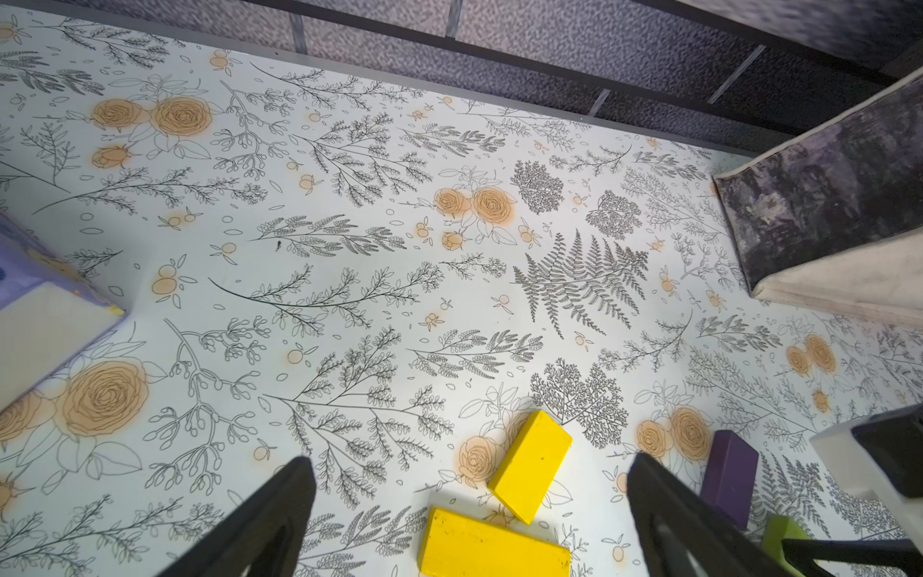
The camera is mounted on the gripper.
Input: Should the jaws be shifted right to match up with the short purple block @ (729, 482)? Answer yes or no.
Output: yes
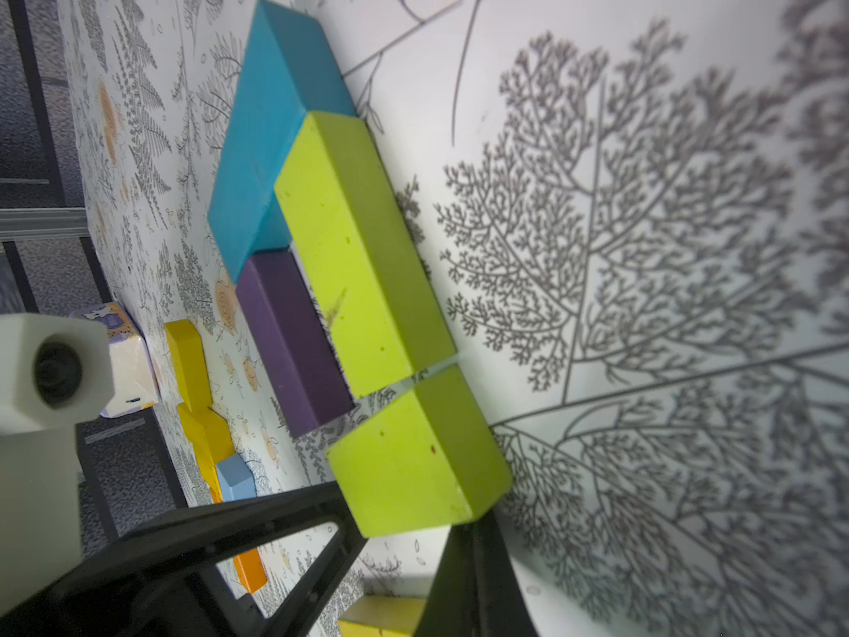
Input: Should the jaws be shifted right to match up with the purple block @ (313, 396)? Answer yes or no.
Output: no
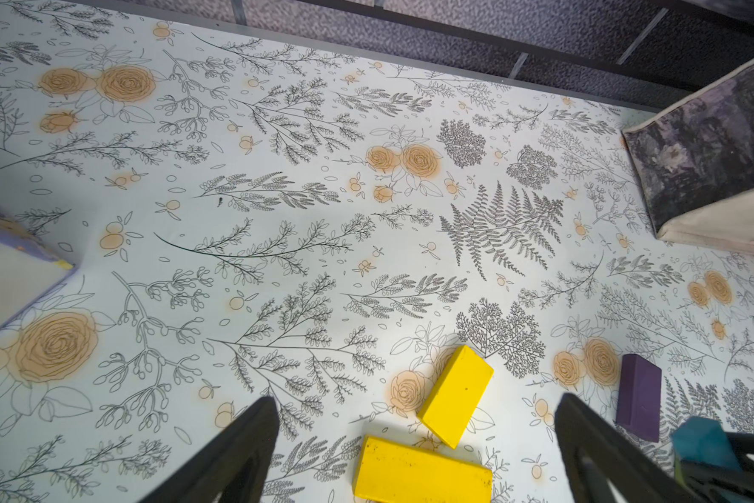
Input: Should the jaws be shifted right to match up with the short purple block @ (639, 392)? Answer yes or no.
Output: yes
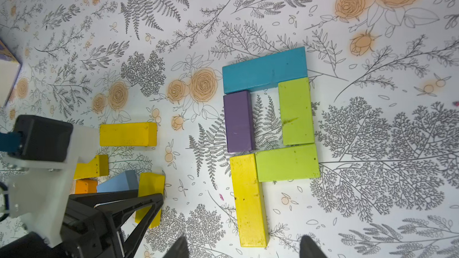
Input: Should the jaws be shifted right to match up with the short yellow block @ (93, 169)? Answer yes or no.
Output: no
